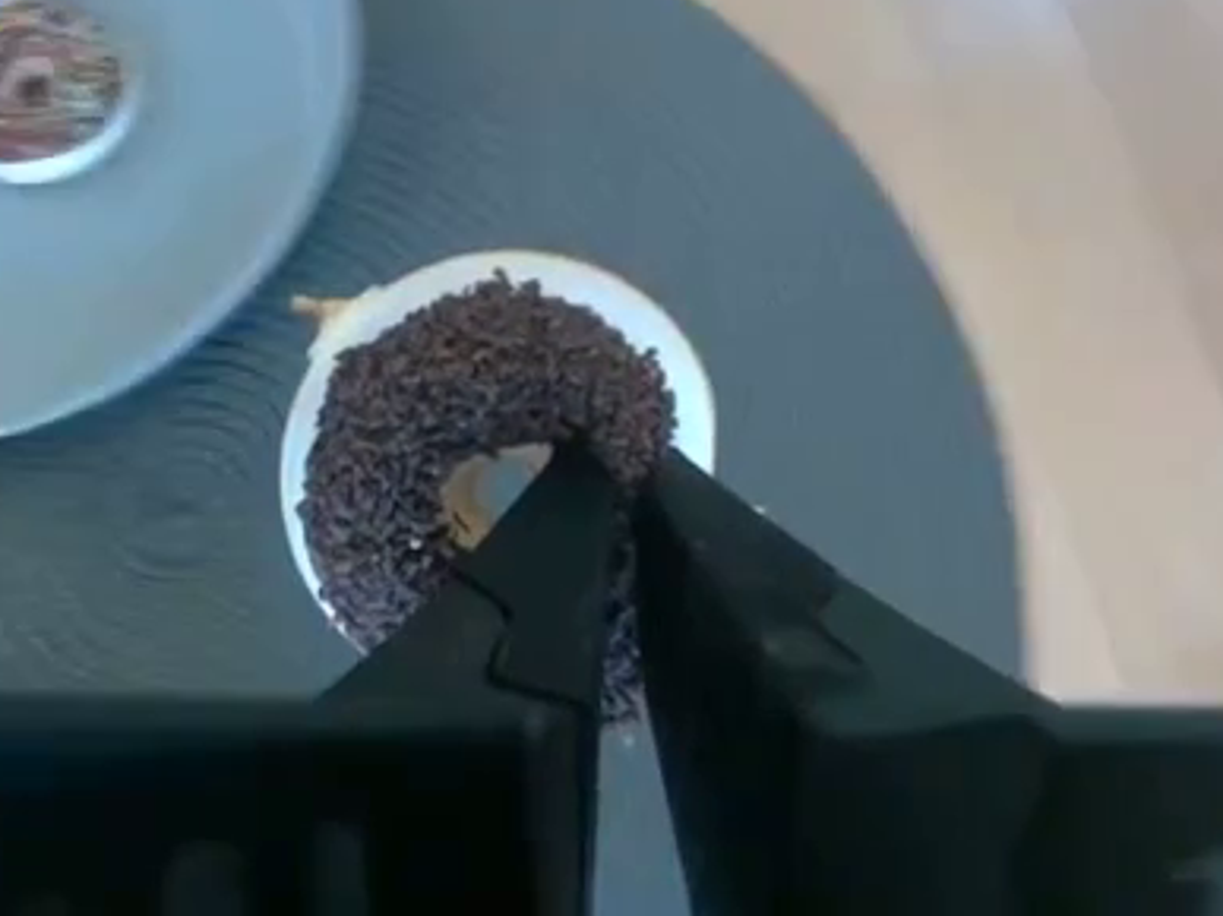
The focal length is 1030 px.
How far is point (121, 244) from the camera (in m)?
0.244
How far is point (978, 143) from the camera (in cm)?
26.7
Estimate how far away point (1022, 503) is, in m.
0.234
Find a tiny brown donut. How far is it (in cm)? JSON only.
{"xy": [504, 374], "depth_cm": 10.8}
